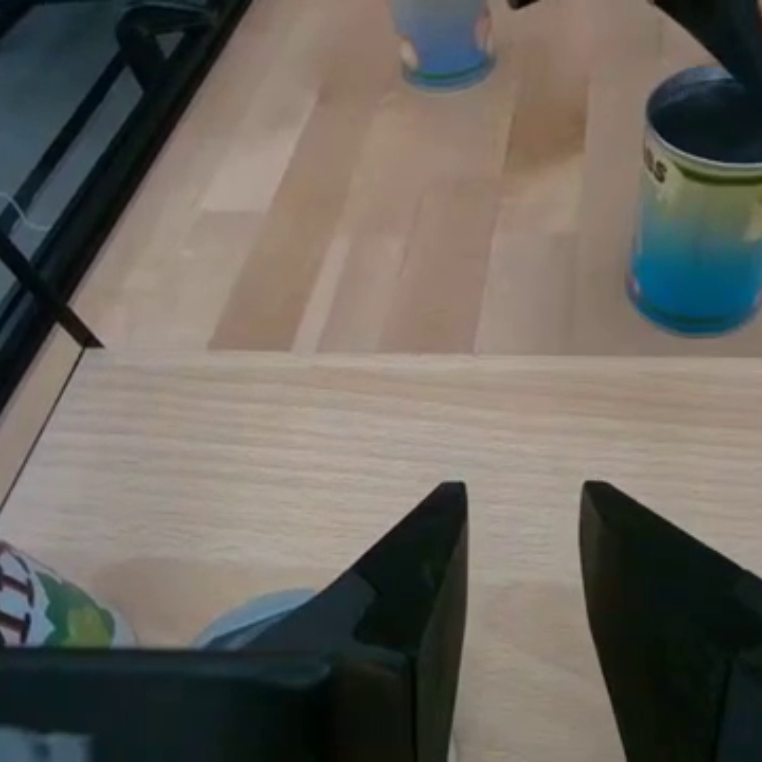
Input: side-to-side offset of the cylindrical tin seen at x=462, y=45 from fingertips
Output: 0.8 cm to the left
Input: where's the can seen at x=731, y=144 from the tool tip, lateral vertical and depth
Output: 9.0 cm to the right, 5.4 cm up and 17.1 cm forward
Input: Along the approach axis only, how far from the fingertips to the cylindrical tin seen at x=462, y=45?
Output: 40.0 cm
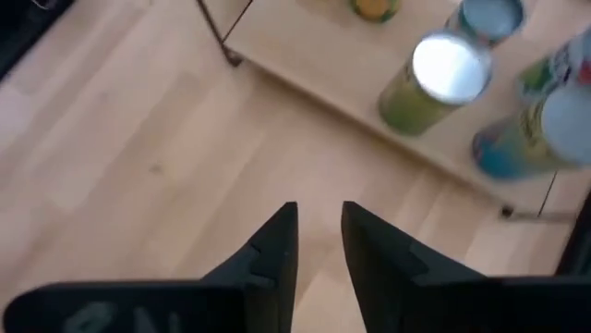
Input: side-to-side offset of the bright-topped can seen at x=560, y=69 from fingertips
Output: 24.5 cm to the right
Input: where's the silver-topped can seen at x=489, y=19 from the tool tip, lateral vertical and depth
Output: 18.6 cm to the right, 8.9 cm up and 24.3 cm forward
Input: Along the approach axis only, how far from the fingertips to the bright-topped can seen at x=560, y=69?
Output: 20.9 cm
